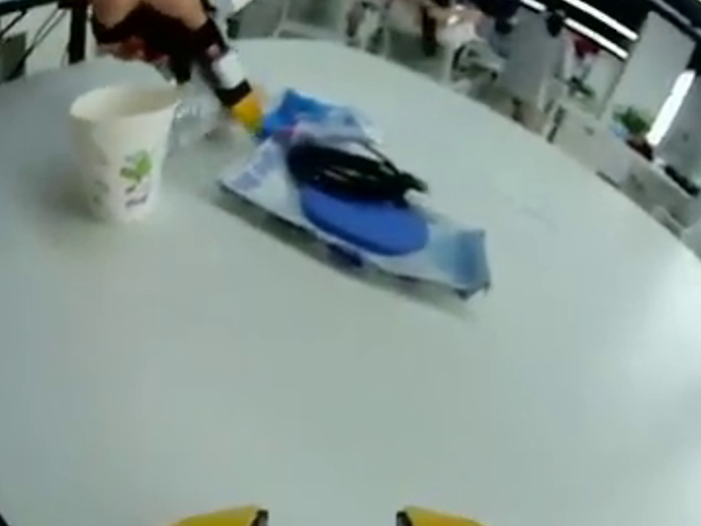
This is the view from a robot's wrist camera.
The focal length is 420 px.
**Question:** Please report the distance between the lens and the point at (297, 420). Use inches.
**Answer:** Around 7.3 inches

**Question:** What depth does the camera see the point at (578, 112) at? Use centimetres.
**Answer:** Around 265.7 centimetres

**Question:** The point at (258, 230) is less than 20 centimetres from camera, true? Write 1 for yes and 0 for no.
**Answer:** 0

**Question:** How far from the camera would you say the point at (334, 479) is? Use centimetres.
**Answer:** Around 16.8 centimetres

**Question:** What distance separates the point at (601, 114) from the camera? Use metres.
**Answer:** Around 4.516 metres

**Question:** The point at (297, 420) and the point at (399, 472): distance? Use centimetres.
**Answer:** Around 5.6 centimetres

